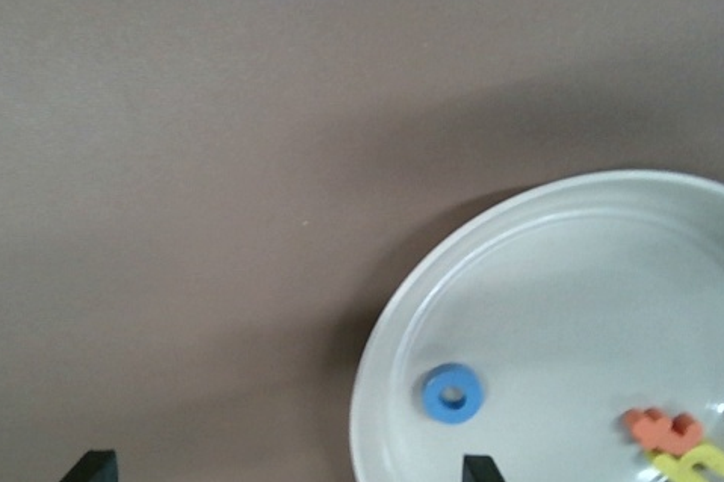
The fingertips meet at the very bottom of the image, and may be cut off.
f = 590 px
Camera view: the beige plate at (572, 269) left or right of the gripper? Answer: Hmm, right.
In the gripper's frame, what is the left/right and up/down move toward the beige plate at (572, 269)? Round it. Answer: It's 0.11 m right and 0.05 m up in the gripper's frame.
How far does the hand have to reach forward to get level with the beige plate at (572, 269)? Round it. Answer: It's 0.07 m.
